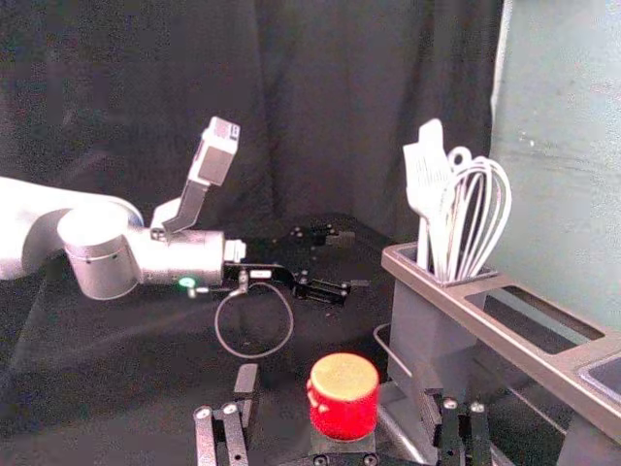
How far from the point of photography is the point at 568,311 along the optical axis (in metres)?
0.229

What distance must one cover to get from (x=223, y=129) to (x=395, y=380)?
0.259 meters

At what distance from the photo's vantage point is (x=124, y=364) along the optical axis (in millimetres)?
422

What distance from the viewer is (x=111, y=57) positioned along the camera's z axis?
648 mm

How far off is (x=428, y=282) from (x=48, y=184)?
2.363ft

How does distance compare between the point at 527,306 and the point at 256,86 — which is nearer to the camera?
the point at 256,86

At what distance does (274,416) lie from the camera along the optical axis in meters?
0.355

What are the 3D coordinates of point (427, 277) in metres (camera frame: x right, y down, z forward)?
(0.082, 0.030, 0.265)

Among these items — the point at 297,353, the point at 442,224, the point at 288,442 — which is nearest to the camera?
the point at 442,224

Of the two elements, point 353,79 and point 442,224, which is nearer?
point 442,224

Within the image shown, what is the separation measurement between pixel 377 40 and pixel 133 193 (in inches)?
22.64

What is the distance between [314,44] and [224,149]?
55.0cm

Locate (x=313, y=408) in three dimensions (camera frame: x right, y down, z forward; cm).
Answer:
(0.2, 7.3, 15.9)

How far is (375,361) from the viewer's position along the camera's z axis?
0.425 m

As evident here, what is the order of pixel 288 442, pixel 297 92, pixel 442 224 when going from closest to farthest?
pixel 442 224 → pixel 288 442 → pixel 297 92

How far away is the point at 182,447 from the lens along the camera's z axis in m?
0.327

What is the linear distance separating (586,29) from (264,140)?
60.8cm

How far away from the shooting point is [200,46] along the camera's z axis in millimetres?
680

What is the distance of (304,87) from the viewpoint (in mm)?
774

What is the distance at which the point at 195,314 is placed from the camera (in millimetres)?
506

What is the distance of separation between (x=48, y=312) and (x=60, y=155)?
0.313 metres

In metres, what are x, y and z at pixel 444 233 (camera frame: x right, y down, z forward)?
(0.098, 0.000, 0.276)

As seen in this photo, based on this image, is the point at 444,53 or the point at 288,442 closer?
the point at 288,442
